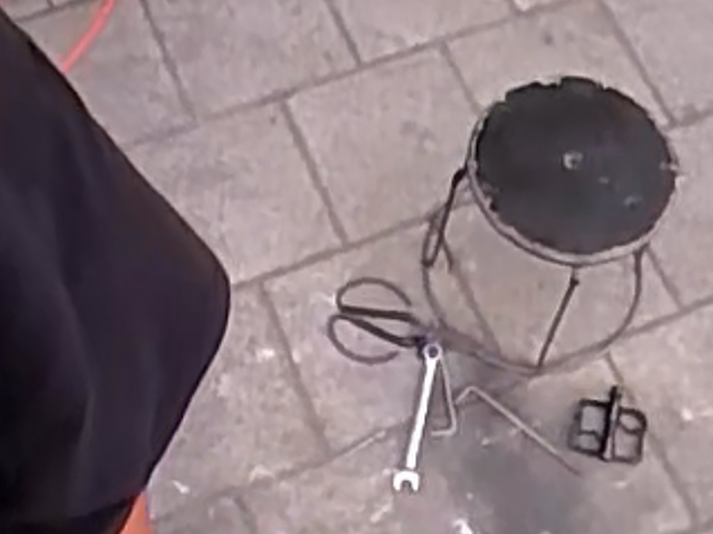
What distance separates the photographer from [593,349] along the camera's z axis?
62.04 inches

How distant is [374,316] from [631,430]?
1.141 ft

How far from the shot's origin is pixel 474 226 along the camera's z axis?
1630mm

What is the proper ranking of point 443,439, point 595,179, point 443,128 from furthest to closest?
point 443,128
point 443,439
point 595,179

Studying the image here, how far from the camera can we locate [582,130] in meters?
1.383

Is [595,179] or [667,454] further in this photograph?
[667,454]

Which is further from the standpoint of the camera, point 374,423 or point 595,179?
point 374,423

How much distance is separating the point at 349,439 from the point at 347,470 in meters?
0.039

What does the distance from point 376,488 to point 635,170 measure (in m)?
0.488

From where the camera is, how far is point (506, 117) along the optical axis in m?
1.382

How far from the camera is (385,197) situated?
1642 millimetres

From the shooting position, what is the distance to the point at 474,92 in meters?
1.792

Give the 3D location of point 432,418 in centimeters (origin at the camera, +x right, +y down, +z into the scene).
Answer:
(9.4, 18.6, 154.1)

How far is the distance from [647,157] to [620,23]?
39.9 cm

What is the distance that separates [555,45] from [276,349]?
23.63 inches

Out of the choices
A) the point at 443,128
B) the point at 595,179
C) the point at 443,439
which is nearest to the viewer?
the point at 595,179

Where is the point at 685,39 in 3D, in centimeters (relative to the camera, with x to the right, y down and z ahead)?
(47.1, -32.6, 176.2)

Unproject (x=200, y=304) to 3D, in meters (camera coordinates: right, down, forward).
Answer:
(-0.064, 0.015, 0.511)

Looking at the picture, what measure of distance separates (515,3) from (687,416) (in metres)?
0.642

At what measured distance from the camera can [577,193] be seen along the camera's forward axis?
1.365 m

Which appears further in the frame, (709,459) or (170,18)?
(170,18)

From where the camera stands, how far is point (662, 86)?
1725 mm

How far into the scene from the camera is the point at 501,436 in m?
1.535
